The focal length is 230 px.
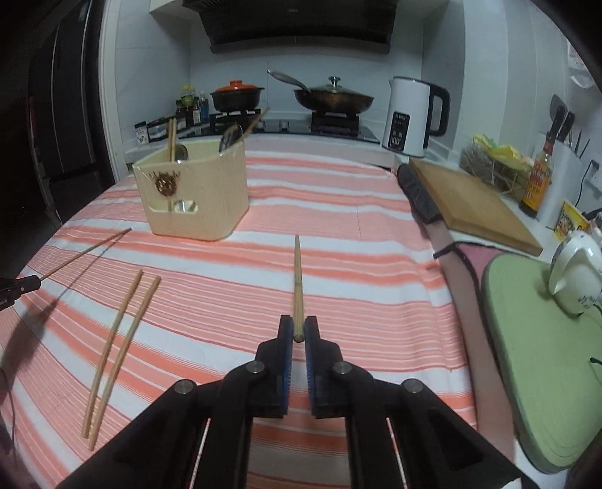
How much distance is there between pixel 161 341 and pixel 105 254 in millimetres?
235

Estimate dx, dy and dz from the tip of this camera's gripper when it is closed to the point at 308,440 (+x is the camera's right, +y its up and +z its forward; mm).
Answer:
(8, -105, 11)

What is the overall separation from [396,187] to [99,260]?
624mm

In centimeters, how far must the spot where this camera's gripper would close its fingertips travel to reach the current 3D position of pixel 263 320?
10.9

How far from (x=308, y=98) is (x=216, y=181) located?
2.137 ft

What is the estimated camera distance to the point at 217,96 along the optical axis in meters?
0.748

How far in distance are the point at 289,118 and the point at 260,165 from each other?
663 mm

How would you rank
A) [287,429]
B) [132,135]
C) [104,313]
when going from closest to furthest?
1. [287,429]
2. [104,313]
3. [132,135]

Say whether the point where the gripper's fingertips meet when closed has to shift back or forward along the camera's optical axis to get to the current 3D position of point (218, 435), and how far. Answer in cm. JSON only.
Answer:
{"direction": "back", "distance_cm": 8.6}

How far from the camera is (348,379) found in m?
0.067

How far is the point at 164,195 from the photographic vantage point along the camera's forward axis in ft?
0.927

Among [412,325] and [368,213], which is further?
[368,213]

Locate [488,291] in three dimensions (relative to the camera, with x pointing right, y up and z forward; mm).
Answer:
(183, -30, 162)

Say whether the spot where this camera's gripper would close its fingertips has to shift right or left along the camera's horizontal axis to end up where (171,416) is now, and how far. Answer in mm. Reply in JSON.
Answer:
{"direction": "left", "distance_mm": 37}

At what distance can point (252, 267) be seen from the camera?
287 mm

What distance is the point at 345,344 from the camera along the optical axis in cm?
20.8

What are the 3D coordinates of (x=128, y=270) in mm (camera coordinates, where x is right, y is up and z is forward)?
(-247, -15, 274)

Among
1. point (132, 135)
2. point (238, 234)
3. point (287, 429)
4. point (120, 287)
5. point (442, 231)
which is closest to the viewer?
point (287, 429)

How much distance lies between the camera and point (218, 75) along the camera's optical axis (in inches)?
36.39

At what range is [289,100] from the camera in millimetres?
999

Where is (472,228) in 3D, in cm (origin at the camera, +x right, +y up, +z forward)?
(24.1, 4.3, 24.8)

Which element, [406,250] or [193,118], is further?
[193,118]

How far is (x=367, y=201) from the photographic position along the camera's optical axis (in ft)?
1.393

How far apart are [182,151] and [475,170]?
2.522ft

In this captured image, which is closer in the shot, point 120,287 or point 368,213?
point 120,287

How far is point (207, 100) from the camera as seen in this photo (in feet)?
3.293

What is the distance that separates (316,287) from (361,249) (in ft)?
0.315
